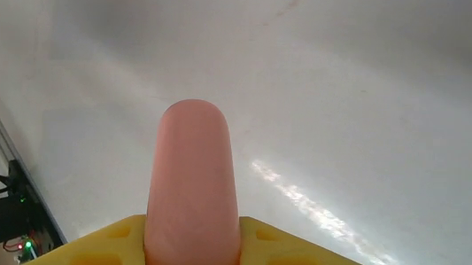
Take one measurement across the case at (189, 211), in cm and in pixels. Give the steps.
Actual span ≈ 2.0 cm
Edge pixels: (147, 211), (237, 211)
Span in the image = 237 − 147 = 90 px
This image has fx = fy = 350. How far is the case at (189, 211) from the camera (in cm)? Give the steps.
Depth = focal length × actual span / span in the image = 350 × 2.0 / 90 = 7.8 cm
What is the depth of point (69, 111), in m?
0.394
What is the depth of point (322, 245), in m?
0.174
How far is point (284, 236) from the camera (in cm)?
7.9
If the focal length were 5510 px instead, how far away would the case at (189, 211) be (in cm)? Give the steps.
Depth = focal length × actual span / span in the image = 5510 × 2.0 / 90 = 122.4 cm
